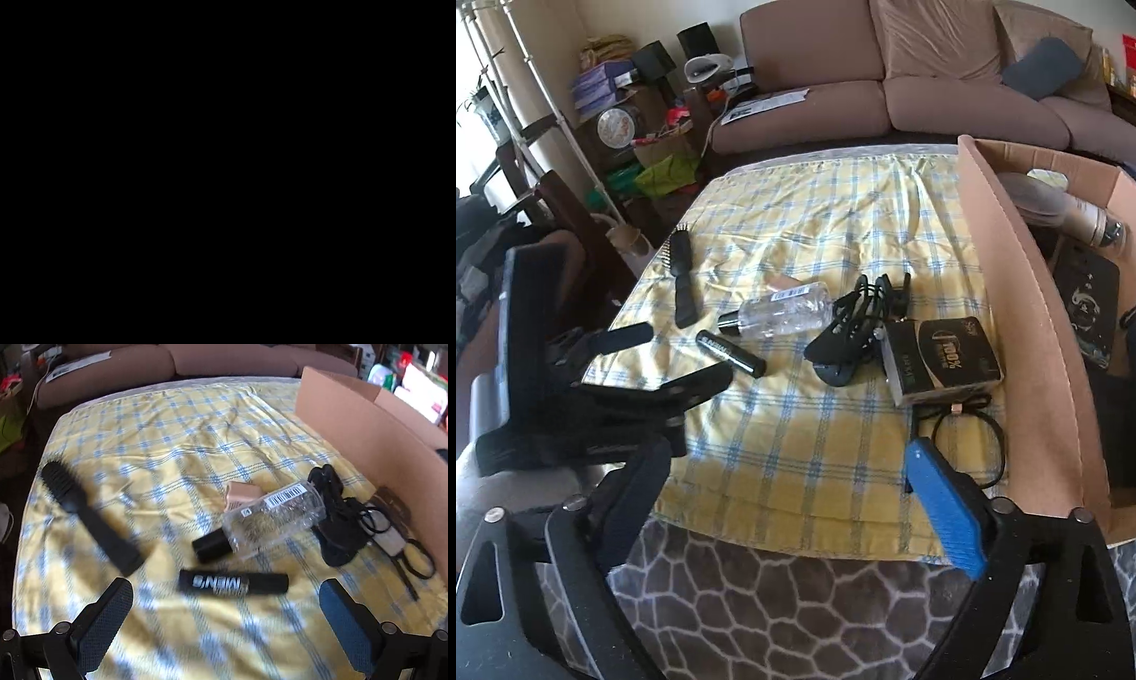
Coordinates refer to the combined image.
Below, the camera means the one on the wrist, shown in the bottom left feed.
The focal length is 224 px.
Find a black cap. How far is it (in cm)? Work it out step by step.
Pixel: (212, 545)
Endpoints: (196, 554), (227, 539)
Size in the image = √((227 - 196)² + (554 - 539)²) = 34 px
Actual size ≈ 2.4 cm
Depth = focal length × actual size / size in the image = 224 × 2.4 / 34 = 15.8 cm
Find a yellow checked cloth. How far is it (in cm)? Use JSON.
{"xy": [162, 458], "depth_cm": 22.6}
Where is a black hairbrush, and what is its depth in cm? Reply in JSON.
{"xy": [89, 515], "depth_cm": 16.7}
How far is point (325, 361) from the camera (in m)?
1.009
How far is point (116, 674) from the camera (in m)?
0.099
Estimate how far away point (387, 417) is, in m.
0.180
